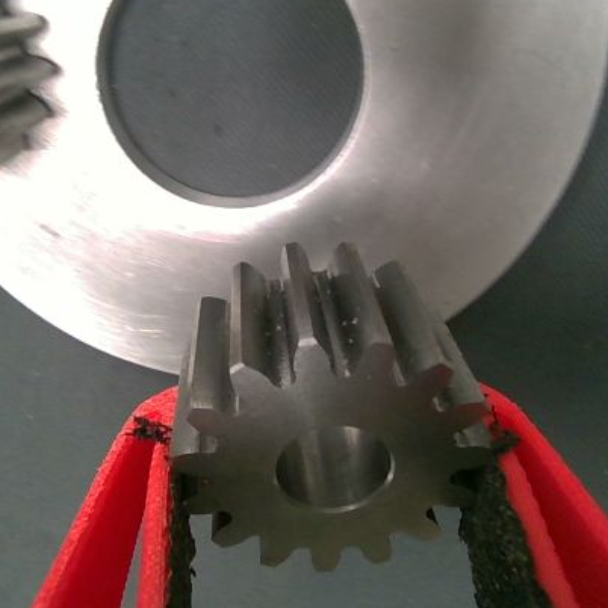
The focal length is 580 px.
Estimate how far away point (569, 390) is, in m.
0.146
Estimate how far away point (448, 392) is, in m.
0.073
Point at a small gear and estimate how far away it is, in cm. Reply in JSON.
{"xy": [331, 409], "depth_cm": 7.1}
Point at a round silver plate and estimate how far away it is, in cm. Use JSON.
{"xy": [486, 26], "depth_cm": 10.5}
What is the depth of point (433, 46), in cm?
10.7
